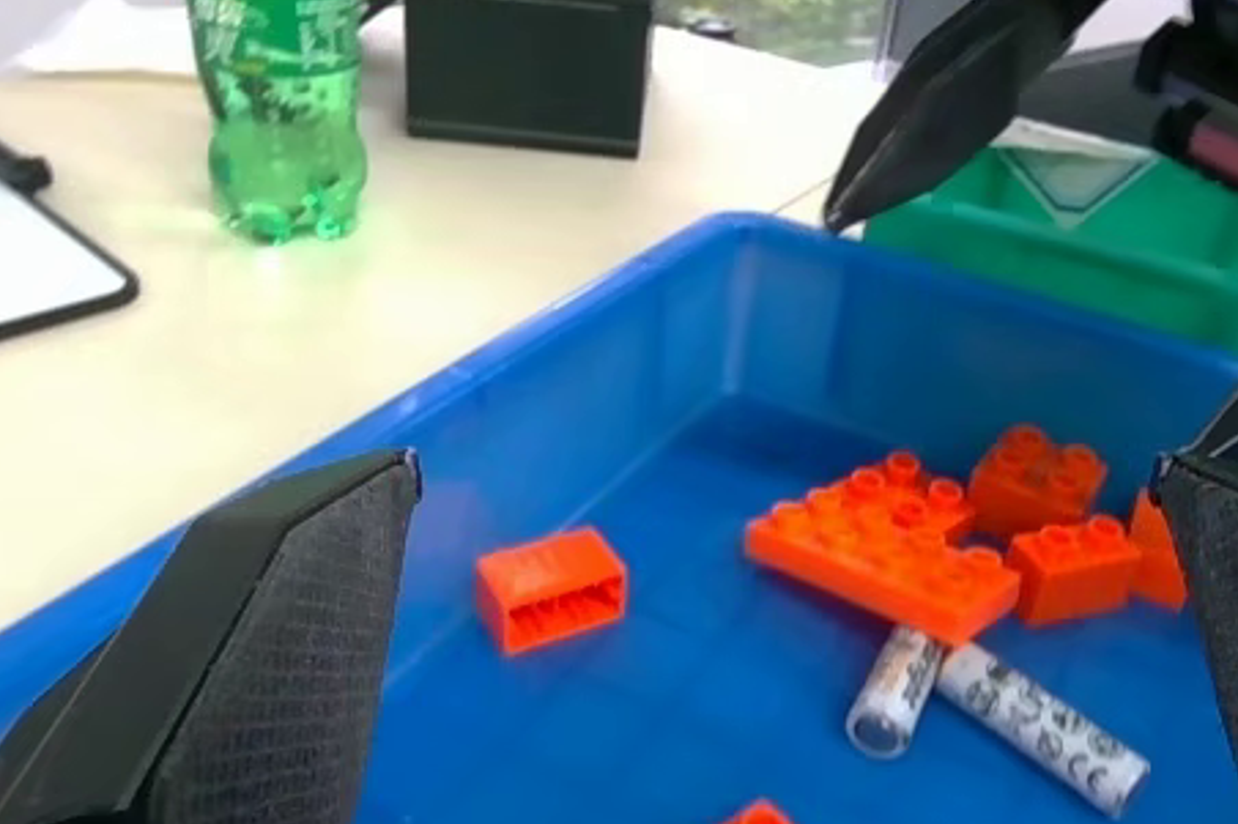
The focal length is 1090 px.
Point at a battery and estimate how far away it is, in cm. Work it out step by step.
Location: (979, 685)
Edges: (945, 660), (1135, 793)
Size in the image = √((1135 − 945)² + (793 − 660)²) = 232 px
Actual size ≈ 4.6 cm
Distance from the camera = focal length × actual size / size in the image = 1090 × 4.6 / 232 = 21.6 cm
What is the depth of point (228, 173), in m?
0.424
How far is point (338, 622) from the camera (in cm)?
8.1
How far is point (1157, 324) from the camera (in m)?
0.305
